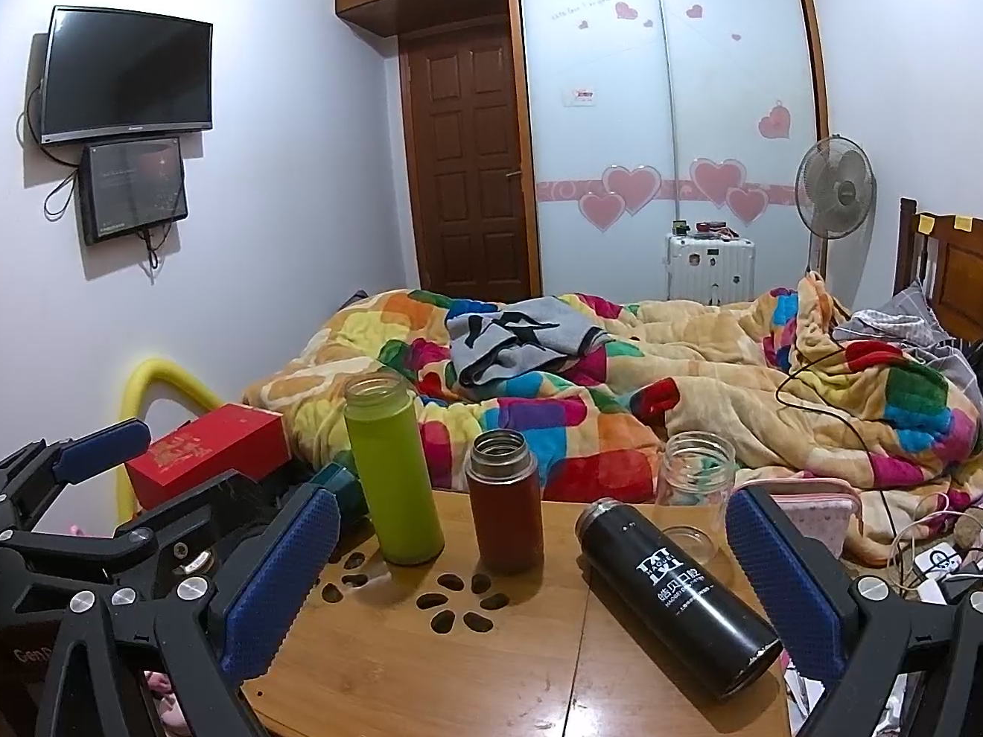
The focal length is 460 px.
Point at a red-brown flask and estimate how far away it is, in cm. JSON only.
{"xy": [504, 501], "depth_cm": 35.7}
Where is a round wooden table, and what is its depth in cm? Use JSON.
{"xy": [465, 687], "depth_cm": 27.5}
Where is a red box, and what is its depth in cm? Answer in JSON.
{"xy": [208, 452], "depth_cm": 57.7}
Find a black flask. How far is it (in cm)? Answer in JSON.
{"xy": [678, 594], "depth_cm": 28.5}
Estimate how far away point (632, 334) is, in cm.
117.8
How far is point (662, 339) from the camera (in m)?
1.136
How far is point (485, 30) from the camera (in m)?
2.391
